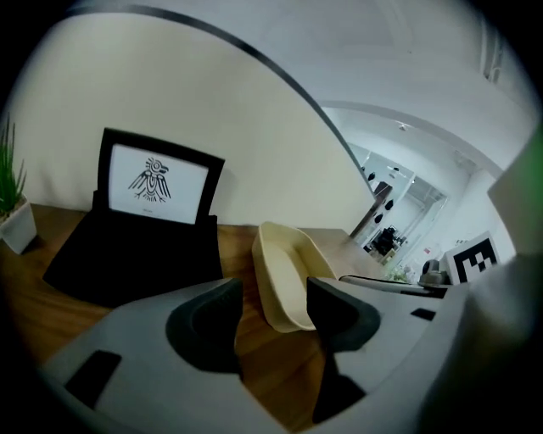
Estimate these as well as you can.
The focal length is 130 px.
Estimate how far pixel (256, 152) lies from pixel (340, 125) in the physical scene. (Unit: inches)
Approximately 164.9in
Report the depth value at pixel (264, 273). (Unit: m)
Approximately 0.133m
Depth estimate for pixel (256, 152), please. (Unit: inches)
Approximately 7.1in
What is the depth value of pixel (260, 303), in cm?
Approximately 13.4cm
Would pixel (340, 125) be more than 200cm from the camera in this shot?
Yes
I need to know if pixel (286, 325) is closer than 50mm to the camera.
No
